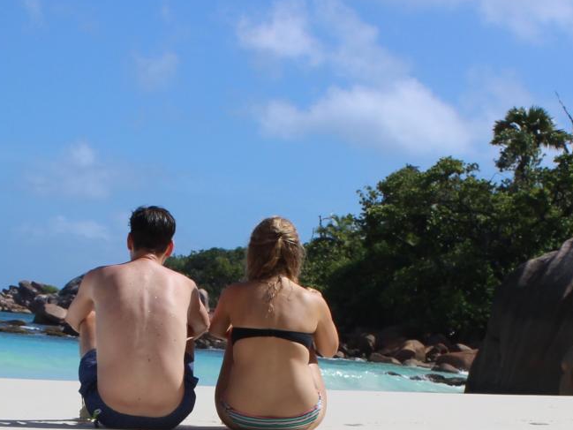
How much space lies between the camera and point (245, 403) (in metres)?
5.46

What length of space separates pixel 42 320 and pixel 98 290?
4603 centimetres

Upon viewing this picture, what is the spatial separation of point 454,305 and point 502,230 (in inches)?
130

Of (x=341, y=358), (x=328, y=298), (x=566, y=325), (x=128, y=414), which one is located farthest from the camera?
(x=328, y=298)

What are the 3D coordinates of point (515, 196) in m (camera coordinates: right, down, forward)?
(7.86, -0.63, 34.85)

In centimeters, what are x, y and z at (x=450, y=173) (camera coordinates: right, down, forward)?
(591, -149, 3640)

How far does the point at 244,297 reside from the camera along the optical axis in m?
5.46

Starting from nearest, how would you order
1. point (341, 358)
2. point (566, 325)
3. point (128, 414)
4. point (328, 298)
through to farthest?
1. point (128, 414)
2. point (566, 325)
3. point (341, 358)
4. point (328, 298)

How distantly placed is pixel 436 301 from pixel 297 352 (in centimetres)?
3037

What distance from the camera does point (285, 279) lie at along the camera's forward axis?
18.1ft

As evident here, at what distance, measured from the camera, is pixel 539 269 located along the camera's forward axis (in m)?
19.2

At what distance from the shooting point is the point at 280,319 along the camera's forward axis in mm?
5397

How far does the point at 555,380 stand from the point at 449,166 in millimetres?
19433

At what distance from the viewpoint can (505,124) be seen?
39.5 metres

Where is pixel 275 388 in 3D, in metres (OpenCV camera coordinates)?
(-0.06, 0.95, 5.43)

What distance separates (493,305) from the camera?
19729 millimetres

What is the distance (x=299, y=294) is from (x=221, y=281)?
184ft

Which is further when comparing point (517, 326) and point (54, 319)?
point (54, 319)

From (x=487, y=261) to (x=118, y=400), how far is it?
3092 centimetres

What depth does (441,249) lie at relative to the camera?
3677 centimetres

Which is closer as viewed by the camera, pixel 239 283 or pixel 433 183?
pixel 239 283

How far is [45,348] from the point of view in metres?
30.9
